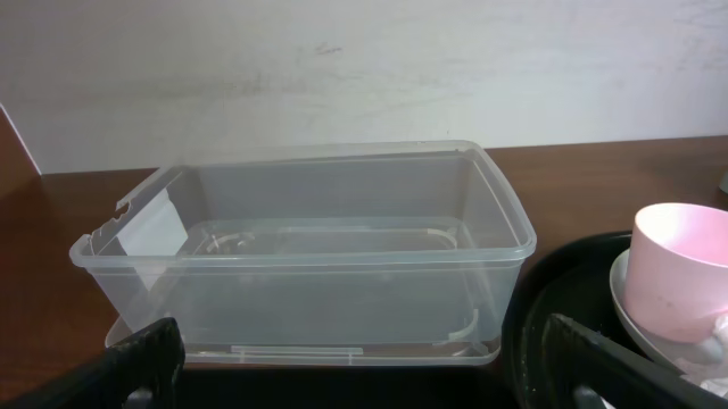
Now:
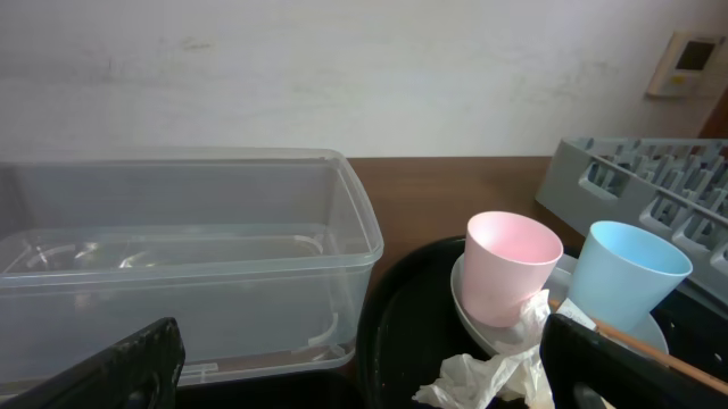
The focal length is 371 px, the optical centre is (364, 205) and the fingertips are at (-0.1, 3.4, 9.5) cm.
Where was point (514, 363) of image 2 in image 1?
[721, 389]
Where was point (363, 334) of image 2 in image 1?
[508, 334]
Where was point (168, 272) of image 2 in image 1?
[314, 260]
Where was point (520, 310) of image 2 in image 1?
[715, 324]
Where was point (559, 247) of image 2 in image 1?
out of view
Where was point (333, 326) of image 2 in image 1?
[474, 322]
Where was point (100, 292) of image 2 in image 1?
[259, 275]
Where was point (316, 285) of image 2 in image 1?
[453, 279]
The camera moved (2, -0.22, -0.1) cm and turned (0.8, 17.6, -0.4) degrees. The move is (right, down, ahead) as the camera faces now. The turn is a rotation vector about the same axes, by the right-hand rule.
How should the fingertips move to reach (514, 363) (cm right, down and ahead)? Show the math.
In image 1: (721, 389)
Lens distortion: small
With the camera's turn undone = (721, 389) rotated by (-0.8, -17.6, 0.4) degrees = (548, 360)
Shift in x = 548 − 514 = 34 px
Pixels from centre = 548 − 364 = 184 px
Depth = (focal length × move right − pixels from centre × move ahead) / shift = (371 × 2 − 184 × (-0.1)) / 34 = (742 − (-18.4)) / 34 = 760.4 / 34 = 22.4 cm
Right of the camera ≈ 9.2 cm
Down from the camera ≈ 9.7 cm
From the fingertips = (right, down, depth) − fingertips = (9.2, 9.7, 22.4) − (-0.1, 3.4, 9.5) = (9.3, 6.3, 12.9) cm
Between the fingers? no
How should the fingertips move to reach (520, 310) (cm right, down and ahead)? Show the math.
In image 1: (715, 324)
Lens distortion: small, but the shift is too small to rely on once the turn is undone
Depth by eye ≈ 30.5 cm
Right of the camera = (x − centre x) × depth / focal length = (520 − 364) × 30.5 / 371 = 12.8 cm
Down from the camera = (y − centre y) × depth / focal length = (310 − 205) × 30.5 / 371 = 8.6 cm
From the fingertips = (right, down, depth) − fingertips = (12.8, 8.6, 30.5) − (-0.1, 3.4, 9.5) = (12.9, 5.2, 21.0) cm
Between the fingers? no
